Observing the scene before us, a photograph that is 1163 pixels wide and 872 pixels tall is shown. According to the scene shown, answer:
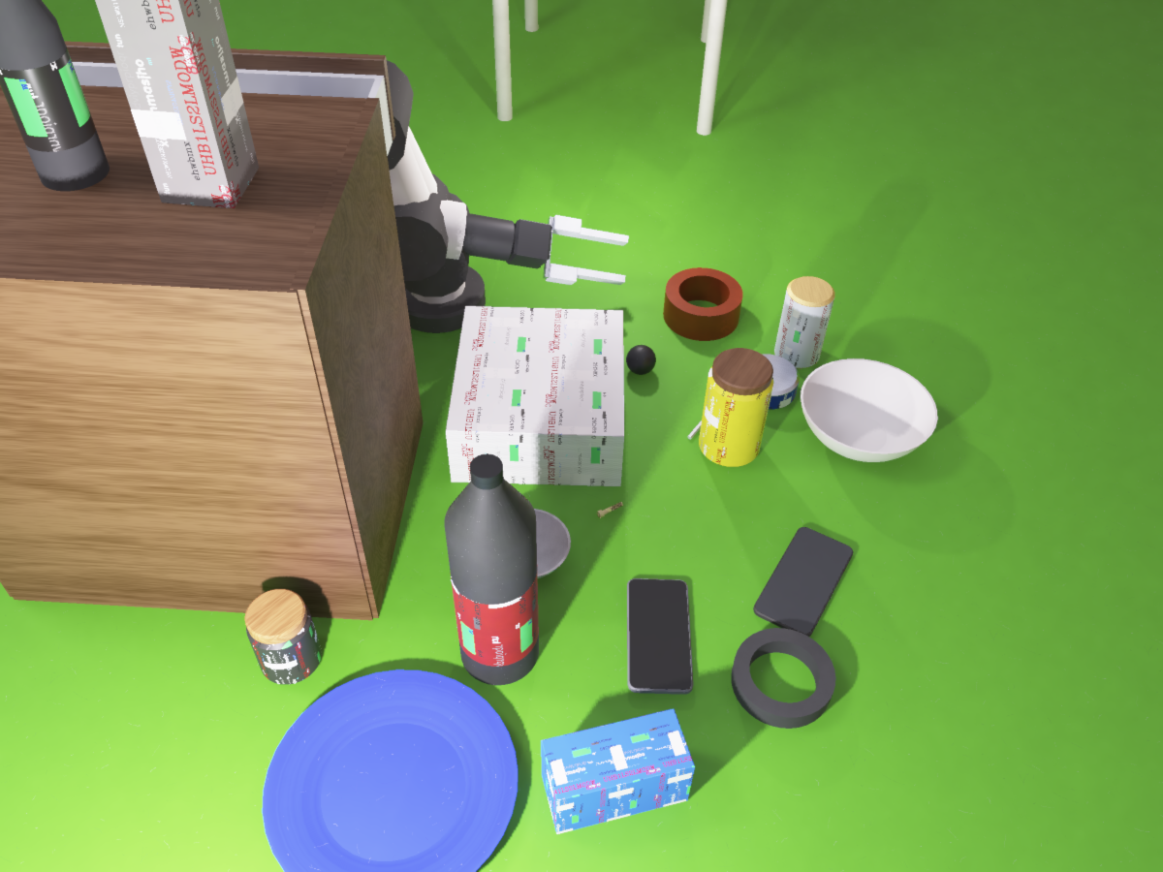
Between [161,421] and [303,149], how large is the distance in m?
0.29

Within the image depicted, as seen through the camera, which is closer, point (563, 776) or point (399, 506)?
point (563, 776)

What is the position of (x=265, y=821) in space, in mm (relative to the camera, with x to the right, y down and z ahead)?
(-306, 372, 988)

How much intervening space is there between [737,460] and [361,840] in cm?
64.5

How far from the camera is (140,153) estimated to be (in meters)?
0.97

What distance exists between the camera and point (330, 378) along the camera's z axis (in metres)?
0.92

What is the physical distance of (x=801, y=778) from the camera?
1050mm

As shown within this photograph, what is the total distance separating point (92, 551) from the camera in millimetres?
1105

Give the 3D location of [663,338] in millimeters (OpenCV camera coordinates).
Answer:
(122, -145, 1520)

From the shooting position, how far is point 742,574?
122.7 cm

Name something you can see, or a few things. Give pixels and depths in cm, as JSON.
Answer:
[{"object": "jar", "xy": [283, 637], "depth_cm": 104.9}]

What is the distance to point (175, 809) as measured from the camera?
101.6 cm

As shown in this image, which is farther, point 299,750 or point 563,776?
point 299,750

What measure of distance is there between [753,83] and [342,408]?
4.646 feet

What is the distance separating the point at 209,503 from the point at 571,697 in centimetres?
43.1

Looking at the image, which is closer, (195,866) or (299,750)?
(195,866)

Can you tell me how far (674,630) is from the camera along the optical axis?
1161mm

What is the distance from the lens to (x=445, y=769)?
104.6 cm
